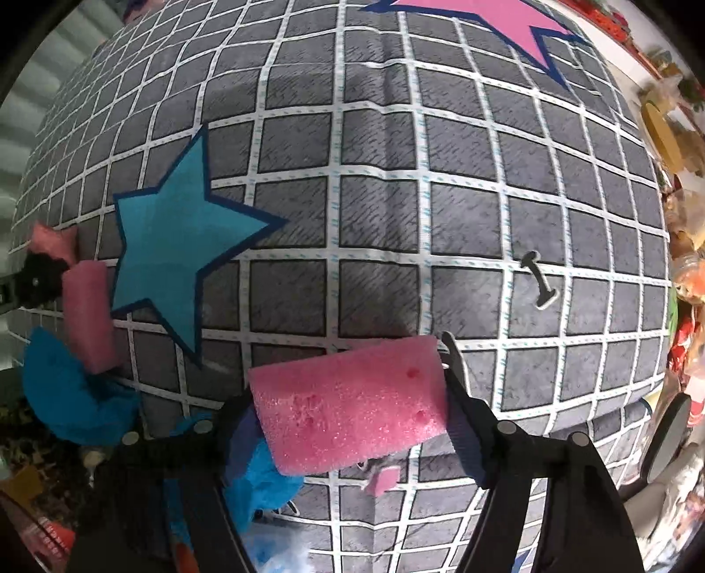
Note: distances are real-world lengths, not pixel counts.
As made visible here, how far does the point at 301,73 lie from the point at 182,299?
149 millimetres

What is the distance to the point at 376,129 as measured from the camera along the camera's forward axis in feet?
0.40

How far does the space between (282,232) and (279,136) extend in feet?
0.18

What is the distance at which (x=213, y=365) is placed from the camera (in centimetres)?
13.2

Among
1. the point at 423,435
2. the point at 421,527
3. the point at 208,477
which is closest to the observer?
the point at 208,477

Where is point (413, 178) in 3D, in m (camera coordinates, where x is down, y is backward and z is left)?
(-0.060, -0.123, -0.029)

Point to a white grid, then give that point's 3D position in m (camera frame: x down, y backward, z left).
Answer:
(424, 229), at (-0.034, -0.126, -0.034)

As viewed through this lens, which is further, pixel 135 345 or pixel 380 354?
pixel 135 345

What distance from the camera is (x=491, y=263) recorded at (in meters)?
0.13

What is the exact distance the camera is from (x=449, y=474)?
0.455 ft

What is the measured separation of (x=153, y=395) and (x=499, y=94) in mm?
297

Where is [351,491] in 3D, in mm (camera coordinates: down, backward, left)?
(120, -139, 2)

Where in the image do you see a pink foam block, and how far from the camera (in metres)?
[352,405], 0.092 metres

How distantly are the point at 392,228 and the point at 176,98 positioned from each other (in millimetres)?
178

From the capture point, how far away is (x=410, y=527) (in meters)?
0.14

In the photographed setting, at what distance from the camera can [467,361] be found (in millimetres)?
131

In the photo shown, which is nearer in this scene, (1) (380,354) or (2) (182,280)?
(1) (380,354)

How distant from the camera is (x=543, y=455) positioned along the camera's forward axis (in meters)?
0.06

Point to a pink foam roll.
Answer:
(88,318)

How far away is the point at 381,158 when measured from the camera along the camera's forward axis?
12.3 cm
